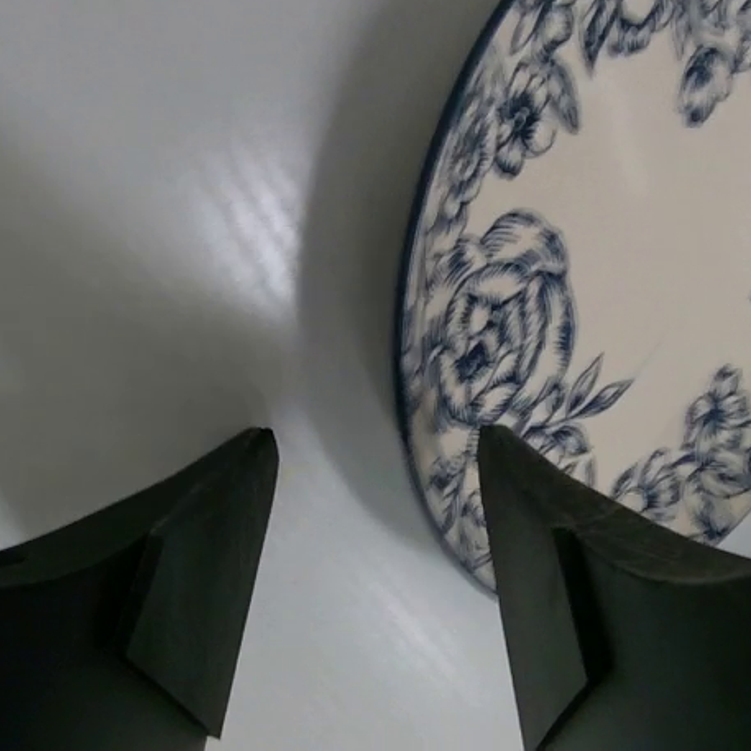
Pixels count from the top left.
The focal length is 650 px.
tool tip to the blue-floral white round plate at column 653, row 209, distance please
Close to 0.115 metres.
